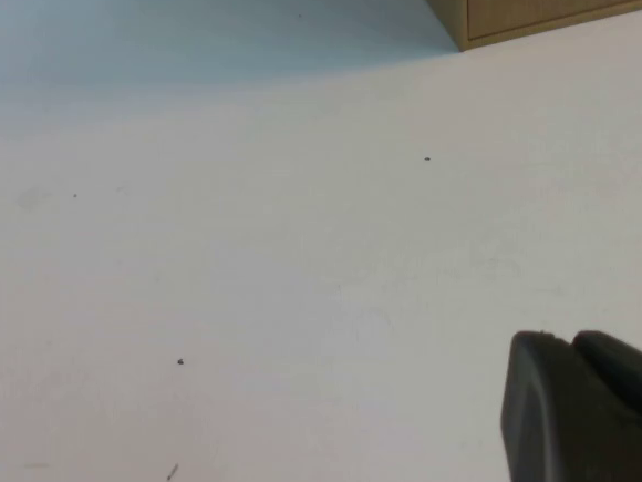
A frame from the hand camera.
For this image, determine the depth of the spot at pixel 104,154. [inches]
In this image, the depth of the spot at pixel 104,154 is roughly 16 inches.
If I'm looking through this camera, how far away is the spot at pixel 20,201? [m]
The distance between the lens and the spot at pixel 20,201 is 0.38 metres.
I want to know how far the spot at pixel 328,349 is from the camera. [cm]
The spot at pixel 328,349 has a depth from the camera of 27 centimetres.
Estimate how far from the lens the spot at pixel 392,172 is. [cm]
The range from the camera to the spot at pixel 392,172 is 34 centimetres.
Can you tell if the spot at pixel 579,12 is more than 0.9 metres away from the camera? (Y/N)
N
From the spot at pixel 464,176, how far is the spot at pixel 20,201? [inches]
A straight line from the spot at pixel 464,176 to the spot at pixel 20,201 would be 10 inches long.
